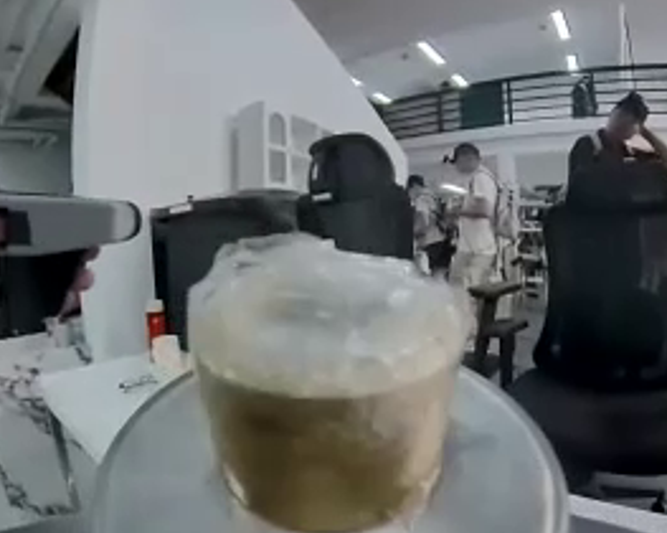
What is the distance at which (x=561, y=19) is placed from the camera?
5.497m

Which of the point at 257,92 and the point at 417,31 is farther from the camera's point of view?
the point at 417,31

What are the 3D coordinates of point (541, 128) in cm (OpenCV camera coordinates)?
(313.0, -215.9, 533.4)

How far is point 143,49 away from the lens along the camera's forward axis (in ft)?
4.613

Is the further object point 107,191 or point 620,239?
point 107,191

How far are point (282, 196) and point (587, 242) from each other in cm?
107.0

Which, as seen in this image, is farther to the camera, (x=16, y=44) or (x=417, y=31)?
(x=417, y=31)

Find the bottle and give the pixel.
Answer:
(328, 427)

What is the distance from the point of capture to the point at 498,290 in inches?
43.33

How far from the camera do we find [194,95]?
2527 millimetres

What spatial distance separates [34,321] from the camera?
215 millimetres

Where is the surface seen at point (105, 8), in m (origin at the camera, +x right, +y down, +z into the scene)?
(-0.879, -1.027, 1.249)

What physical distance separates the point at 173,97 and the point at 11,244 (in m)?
2.644

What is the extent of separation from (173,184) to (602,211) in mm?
2370

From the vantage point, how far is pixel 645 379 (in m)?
0.951

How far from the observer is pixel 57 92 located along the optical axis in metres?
3.023

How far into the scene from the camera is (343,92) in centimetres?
384.7

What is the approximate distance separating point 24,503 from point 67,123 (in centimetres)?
415.2
